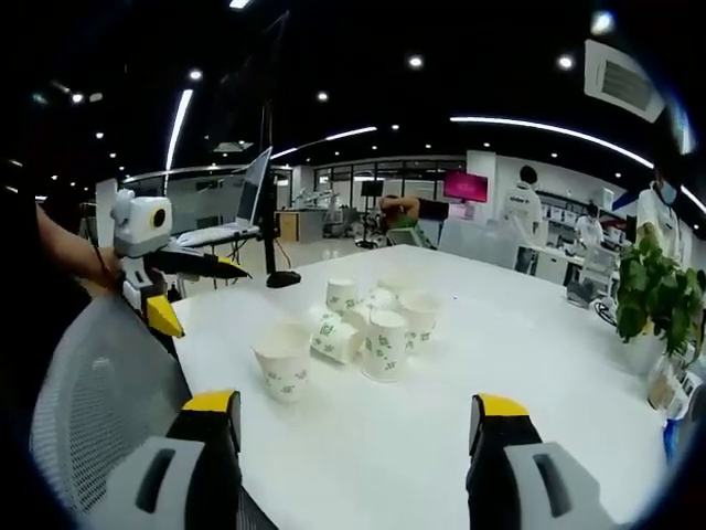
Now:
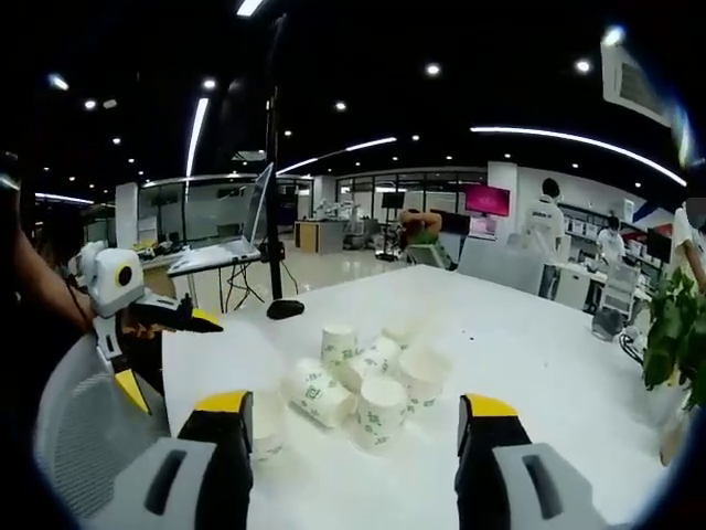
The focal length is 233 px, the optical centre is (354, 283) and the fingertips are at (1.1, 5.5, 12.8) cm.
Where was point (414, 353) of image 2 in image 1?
[409, 296]
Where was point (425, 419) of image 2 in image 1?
[424, 354]
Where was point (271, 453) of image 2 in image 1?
[298, 378]
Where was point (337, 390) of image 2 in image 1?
[347, 326]
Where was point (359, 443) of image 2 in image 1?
[370, 372]
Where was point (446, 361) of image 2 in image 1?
[436, 301]
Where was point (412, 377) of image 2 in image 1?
[410, 310]
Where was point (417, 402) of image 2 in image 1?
[415, 336]
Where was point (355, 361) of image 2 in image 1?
[358, 308]
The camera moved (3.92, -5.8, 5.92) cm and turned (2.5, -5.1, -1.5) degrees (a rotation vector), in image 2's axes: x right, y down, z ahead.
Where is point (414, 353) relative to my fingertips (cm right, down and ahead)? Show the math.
In image 1: (409, 296)
Lens distortion: too large to triangulate
Depth ≈ 30.6 cm
Right of the camera ≈ 8.4 cm
Down from the camera ≈ 9.7 cm
Offset = (right, down, depth) - fingertips = (8.4, 9.7, 30.6) - (1.1, 5.5, 12.8) = (7.3, 4.2, 17.8) cm
Between the fingers? no
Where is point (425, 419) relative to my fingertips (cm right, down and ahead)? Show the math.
In image 1: (424, 354)
Lens distortion: too large to triangulate
Depth ≈ 28.2 cm
Right of the camera ≈ 10.2 cm
Down from the camera ≈ 19.4 cm
Offset = (right, down, depth) - fingertips = (10.2, 19.4, 28.2) - (1.1, 5.5, 12.8) = (9.1, 13.9, 15.4) cm
Between the fingers? no
